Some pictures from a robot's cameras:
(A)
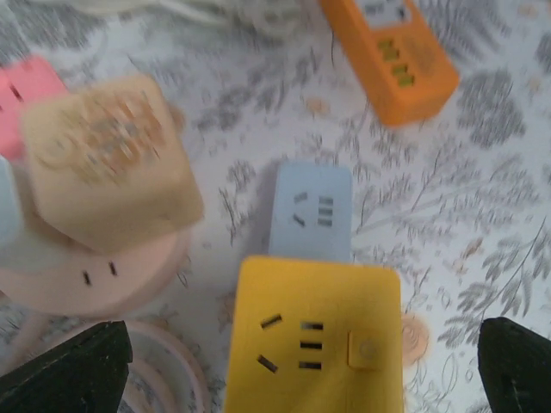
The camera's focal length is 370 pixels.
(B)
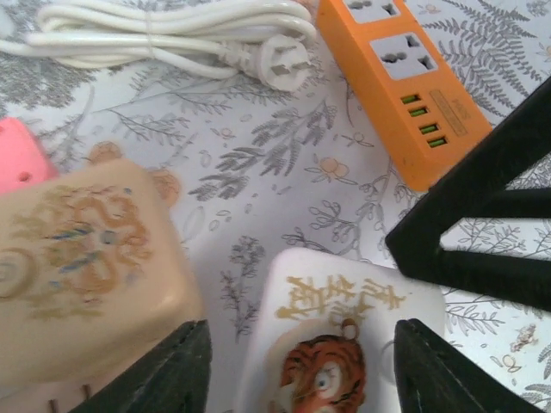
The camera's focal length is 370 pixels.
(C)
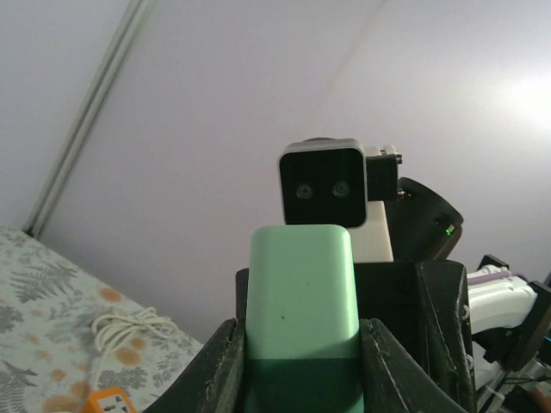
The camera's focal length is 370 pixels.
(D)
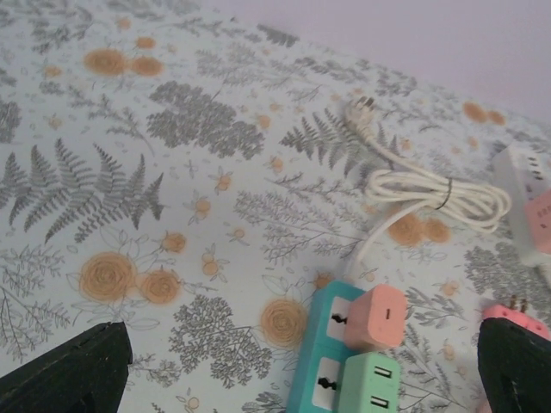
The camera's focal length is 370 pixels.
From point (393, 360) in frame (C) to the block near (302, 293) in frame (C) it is 2.5 cm.
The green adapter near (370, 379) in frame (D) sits 23.3 cm from the camera.
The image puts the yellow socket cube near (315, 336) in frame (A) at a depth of 12.7 cm.
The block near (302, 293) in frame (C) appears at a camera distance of 8.6 cm.
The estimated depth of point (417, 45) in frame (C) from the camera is 71.4 cm.
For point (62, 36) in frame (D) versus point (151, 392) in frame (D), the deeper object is point (62, 36) in frame (D).
